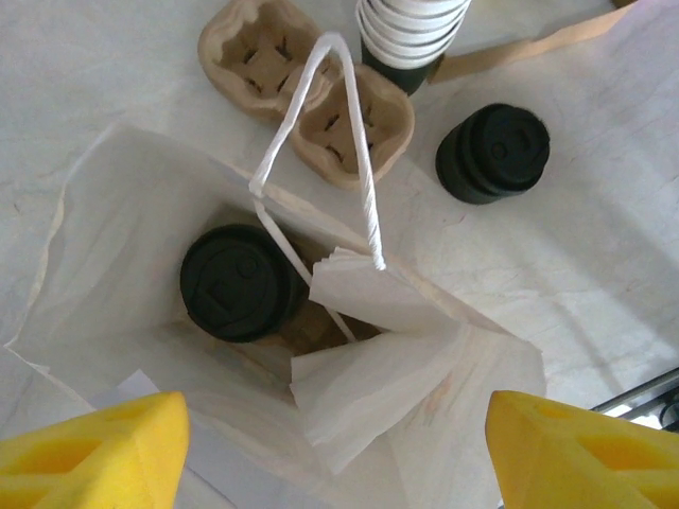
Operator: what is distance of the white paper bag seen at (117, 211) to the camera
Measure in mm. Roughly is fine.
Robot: 219 millimetres, roughly.
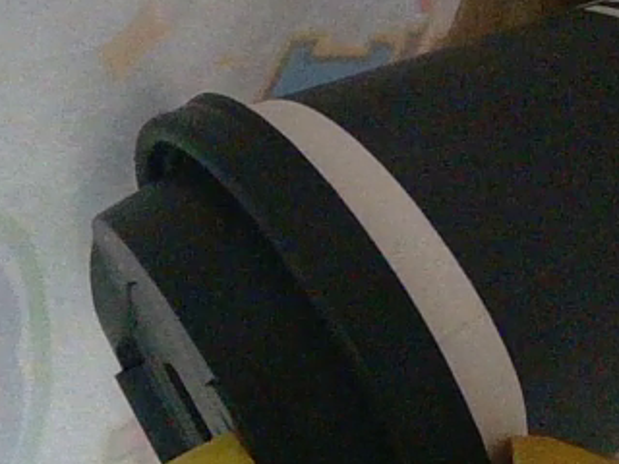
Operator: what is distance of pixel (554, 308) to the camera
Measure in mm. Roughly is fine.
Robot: 95 millimetres, roughly.
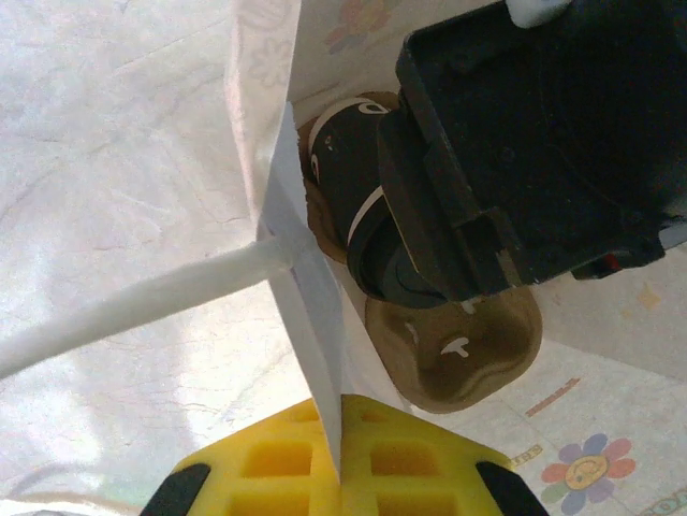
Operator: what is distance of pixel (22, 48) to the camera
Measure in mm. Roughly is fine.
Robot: 359 millimetres, roughly.
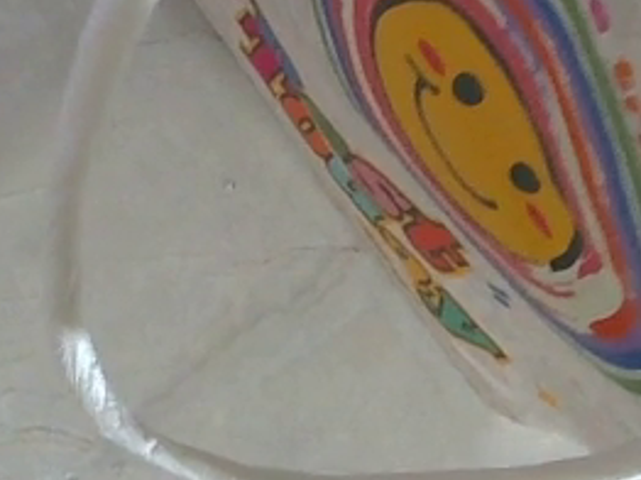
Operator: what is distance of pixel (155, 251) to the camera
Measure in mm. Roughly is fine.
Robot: 357 millimetres, roughly.
